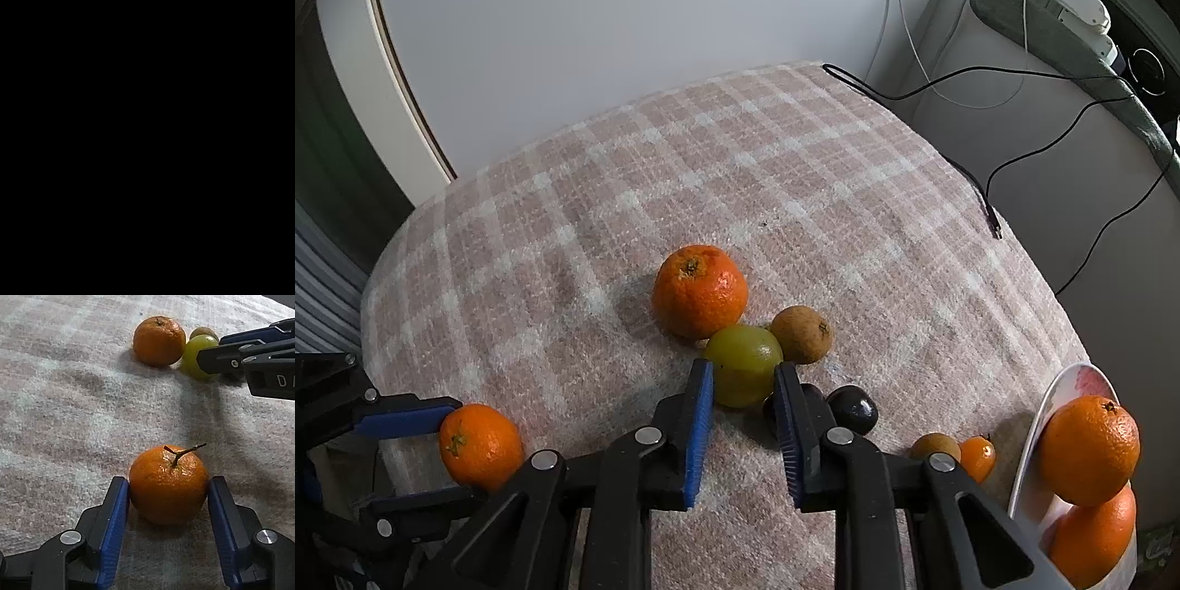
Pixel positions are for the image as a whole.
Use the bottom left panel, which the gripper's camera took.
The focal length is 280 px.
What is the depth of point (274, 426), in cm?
19.8
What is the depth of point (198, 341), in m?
0.202
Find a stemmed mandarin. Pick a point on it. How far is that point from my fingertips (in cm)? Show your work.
Where the fingertips would meet: pixel (168, 484), depth ≈ 13.1 cm
Stemmed mandarin: pixel (167, 485), depth ≈ 11.1 cm
Ahead = object depth - fingertip depth = 11.1 - 13.1 = -2.0 cm
Right of the fingertips ≈ 0.0 cm
Down from the fingertips ≈ -0.5 cm
Total distance = √(ahead² + right² + down²) = √((-2.0)² + 0.0² + (-0.5)²) = 2.1 cm
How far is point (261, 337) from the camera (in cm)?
18.0
